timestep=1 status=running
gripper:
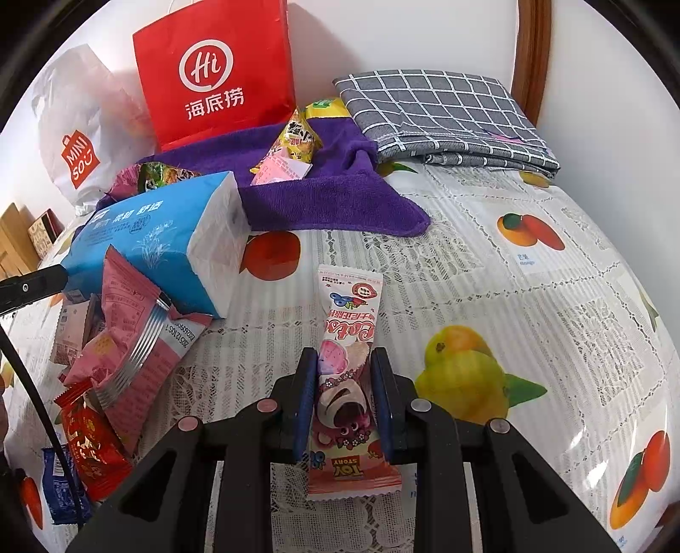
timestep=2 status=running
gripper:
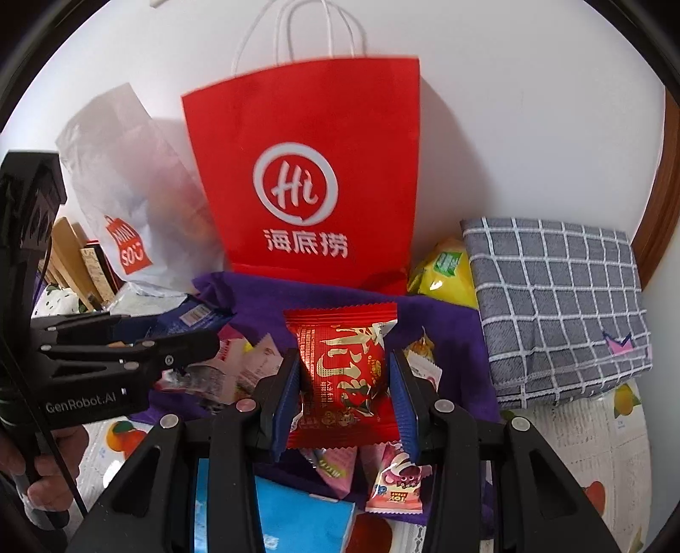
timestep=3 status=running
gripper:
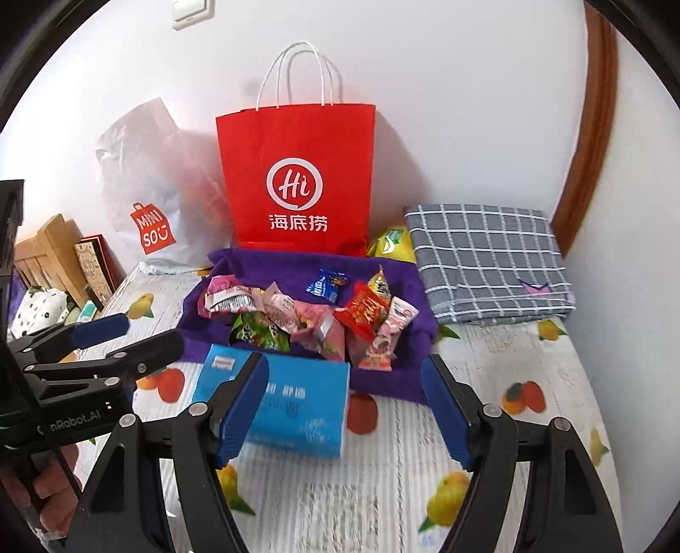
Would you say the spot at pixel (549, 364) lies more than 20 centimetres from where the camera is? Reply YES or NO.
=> YES
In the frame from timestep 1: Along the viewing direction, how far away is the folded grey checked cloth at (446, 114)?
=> 31 centimetres
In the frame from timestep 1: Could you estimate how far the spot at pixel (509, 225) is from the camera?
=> 20 centimetres
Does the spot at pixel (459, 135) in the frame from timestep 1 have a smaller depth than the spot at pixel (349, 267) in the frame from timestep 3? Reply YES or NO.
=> YES
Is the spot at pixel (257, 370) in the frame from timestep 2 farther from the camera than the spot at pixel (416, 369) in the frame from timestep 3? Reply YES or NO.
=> NO
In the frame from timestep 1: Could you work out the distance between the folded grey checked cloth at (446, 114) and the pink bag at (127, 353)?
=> 45 centimetres
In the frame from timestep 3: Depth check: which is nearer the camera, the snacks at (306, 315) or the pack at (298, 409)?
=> the pack
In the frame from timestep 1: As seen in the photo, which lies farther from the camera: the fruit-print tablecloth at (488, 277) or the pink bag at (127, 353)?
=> the fruit-print tablecloth
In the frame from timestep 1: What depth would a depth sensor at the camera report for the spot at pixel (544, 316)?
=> 14 centimetres
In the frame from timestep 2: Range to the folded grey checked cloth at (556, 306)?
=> 24 centimetres
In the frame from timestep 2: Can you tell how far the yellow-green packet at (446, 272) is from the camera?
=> 29 centimetres
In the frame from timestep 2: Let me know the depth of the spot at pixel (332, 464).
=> 15 centimetres
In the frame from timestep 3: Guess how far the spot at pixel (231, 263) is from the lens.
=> 42 centimetres
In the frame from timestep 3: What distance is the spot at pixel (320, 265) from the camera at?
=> 43 centimetres
